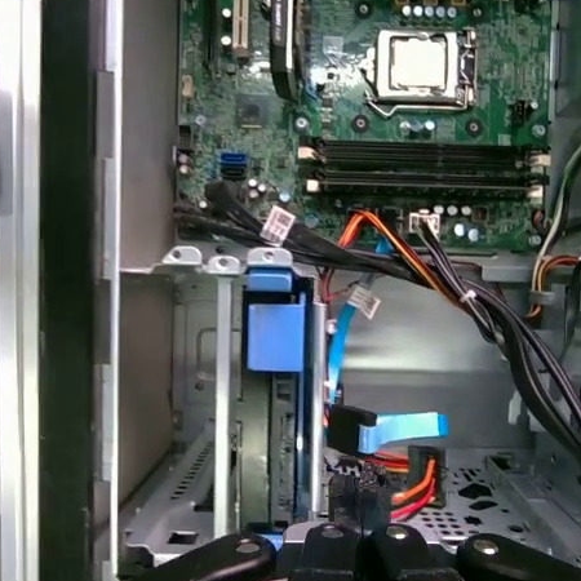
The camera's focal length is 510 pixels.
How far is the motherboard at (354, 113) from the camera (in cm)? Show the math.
Actual size ≈ 24.3 cm
Endpoints: (179, 112), (548, 116)
Apparent size = √((548 − 179)² + (116 − 112)²) = 369 px
Distance from the camera = focal length × actual size / apparent size = 510 × 24.3 / 369 = 33.6 cm
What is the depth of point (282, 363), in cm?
20.1
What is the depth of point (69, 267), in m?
0.183
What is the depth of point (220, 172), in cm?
33.5
